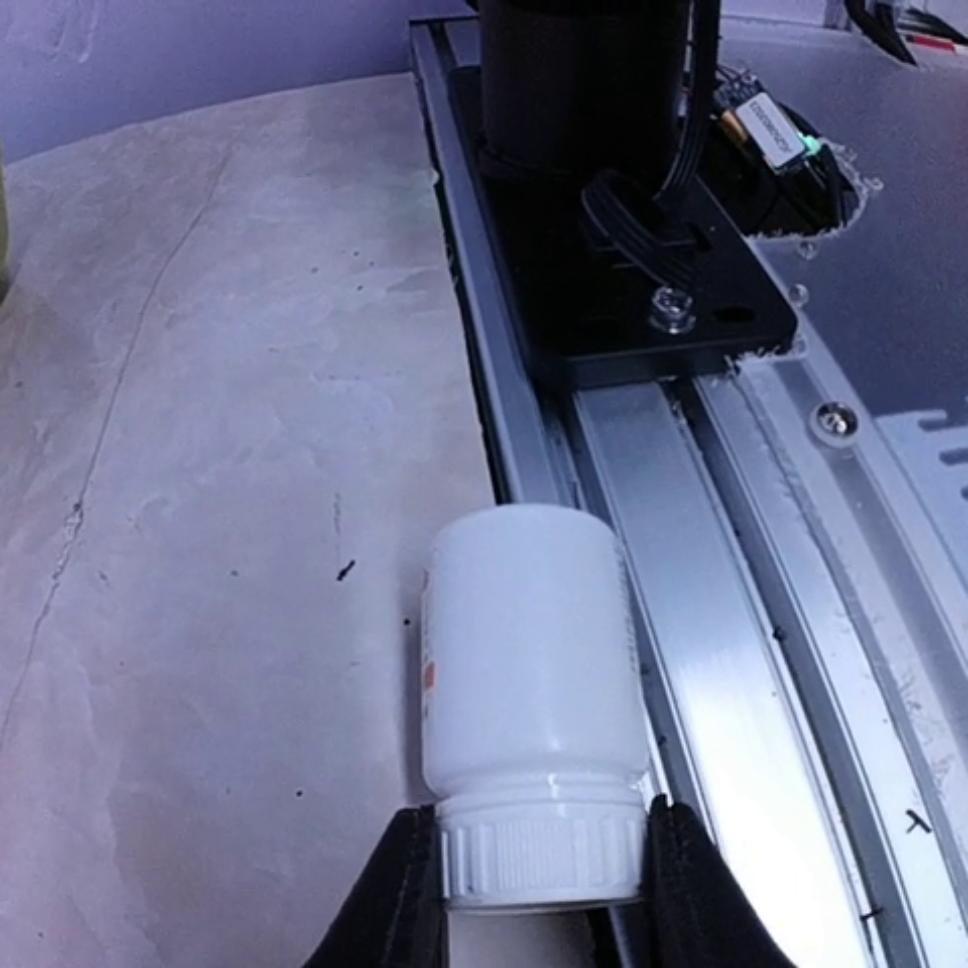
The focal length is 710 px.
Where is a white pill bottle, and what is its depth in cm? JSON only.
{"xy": [533, 700], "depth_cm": 8.8}
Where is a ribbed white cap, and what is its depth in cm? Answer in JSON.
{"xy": [527, 856], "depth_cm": 7.8}
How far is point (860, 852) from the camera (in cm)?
10.2
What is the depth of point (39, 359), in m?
0.176
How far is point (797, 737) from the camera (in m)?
0.115
